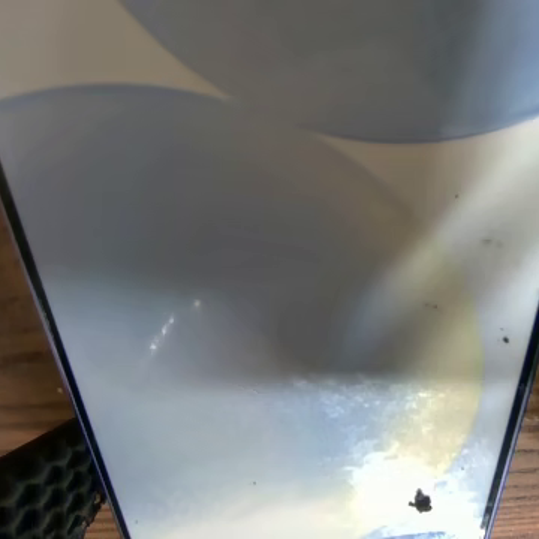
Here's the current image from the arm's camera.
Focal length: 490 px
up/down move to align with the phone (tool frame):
Up 0.058 metres
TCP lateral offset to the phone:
Left 0.002 metres
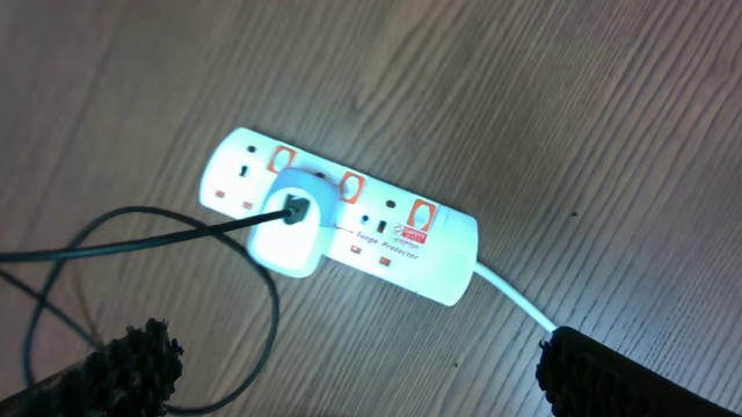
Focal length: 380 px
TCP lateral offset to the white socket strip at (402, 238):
Right 0.024 metres
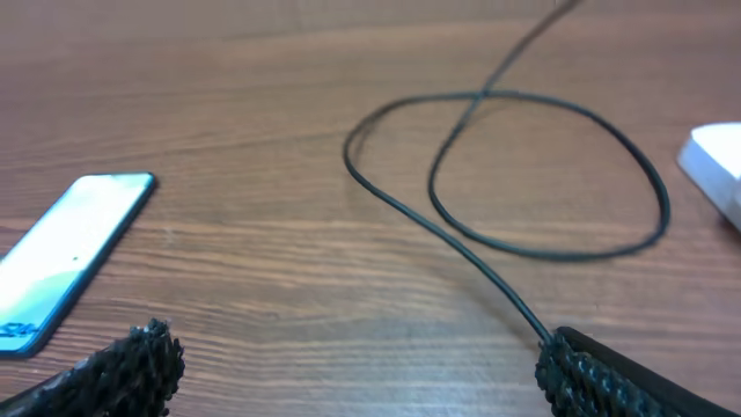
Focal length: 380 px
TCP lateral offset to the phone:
Left 0.222 metres
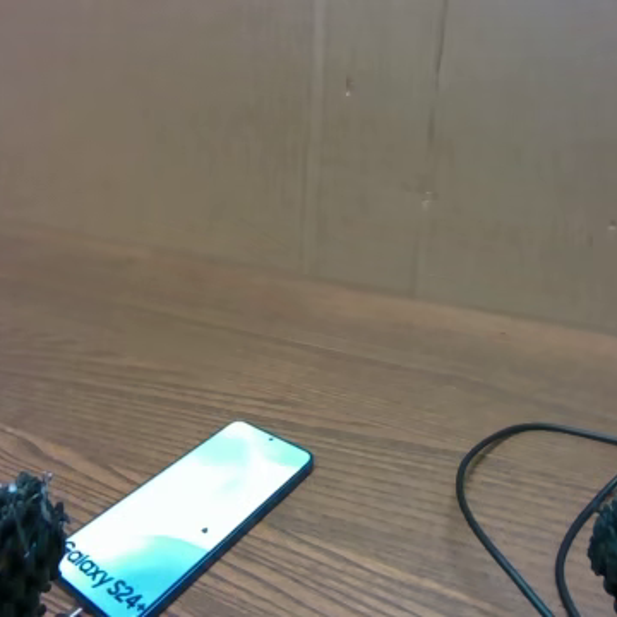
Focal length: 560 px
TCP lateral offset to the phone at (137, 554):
Left 0.112 metres
